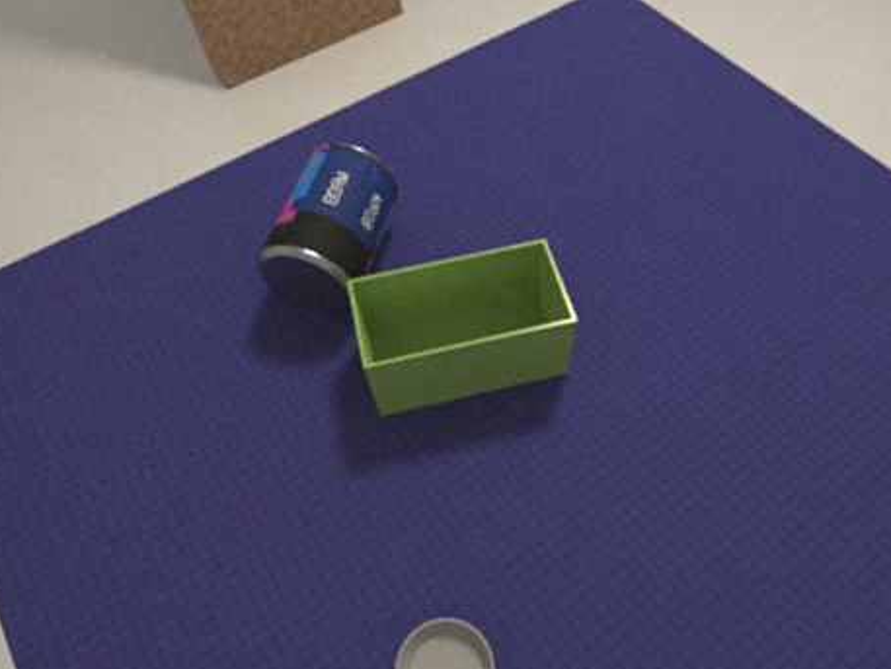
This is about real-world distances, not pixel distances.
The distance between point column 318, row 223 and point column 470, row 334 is 13.3 centimeters.
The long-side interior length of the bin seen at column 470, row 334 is 13.2 centimeters.
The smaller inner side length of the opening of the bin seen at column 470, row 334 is 6.5 centimeters.
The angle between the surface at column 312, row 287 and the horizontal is 90 degrees.
